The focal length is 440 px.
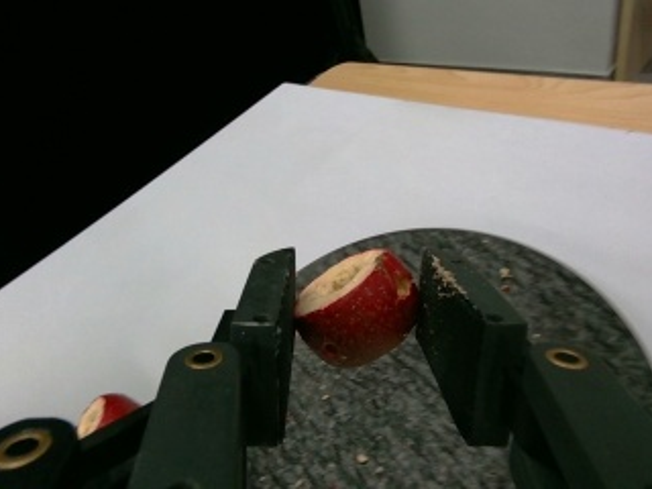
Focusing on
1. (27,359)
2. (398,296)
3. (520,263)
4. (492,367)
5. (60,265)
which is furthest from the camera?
(60,265)

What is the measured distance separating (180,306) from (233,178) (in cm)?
16.6

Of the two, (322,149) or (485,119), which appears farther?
(322,149)

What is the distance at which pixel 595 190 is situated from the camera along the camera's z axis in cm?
28.4

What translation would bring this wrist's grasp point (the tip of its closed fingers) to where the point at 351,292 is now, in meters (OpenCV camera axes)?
(-0.002, 0.001, -0.021)

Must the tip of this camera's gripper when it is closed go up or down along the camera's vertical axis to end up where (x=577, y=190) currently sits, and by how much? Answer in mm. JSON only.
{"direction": "up", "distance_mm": 44}

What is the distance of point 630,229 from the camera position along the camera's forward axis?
10.06 inches

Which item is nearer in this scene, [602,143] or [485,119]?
[602,143]

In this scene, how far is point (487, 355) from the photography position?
72 mm

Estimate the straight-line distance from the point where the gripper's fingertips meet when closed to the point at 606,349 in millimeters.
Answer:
145

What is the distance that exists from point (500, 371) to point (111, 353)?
329 mm

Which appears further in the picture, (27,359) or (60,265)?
(60,265)

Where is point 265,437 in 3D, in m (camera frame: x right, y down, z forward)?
(-0.011, 0.034, 0.077)

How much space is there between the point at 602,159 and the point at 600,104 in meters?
0.09

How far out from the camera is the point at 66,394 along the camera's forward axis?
1.038ft

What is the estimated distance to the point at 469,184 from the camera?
12.96 inches

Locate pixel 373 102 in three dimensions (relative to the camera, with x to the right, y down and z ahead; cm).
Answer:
(5.1, -15.0, 47.0)

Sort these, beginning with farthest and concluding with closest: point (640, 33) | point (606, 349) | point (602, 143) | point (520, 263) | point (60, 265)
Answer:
point (640, 33), point (60, 265), point (602, 143), point (520, 263), point (606, 349)

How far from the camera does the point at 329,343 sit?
0.307ft

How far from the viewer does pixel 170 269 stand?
0.38 metres

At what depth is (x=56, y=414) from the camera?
0.31 metres

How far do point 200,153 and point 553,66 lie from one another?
145.7cm

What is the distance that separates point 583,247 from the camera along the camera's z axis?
25.7cm

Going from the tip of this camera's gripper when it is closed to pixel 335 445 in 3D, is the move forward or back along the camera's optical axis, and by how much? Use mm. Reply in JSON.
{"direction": "forward", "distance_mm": 103}

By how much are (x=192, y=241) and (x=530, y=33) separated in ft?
5.07

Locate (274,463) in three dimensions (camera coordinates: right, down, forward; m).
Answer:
(-0.025, 0.108, 0.216)

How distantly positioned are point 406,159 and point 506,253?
0.512ft
